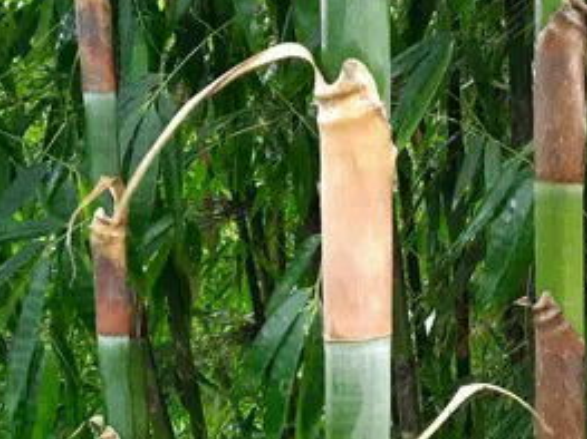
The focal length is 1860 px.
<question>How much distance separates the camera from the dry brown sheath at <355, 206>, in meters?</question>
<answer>Estimated at 1.529 m.</answer>
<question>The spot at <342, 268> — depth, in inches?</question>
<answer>It's roughly 60.6 in from the lens.</answer>
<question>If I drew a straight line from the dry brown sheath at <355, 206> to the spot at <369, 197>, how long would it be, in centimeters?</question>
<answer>roughly 1.4 cm</answer>
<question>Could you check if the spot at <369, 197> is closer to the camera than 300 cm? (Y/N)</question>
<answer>Y</answer>
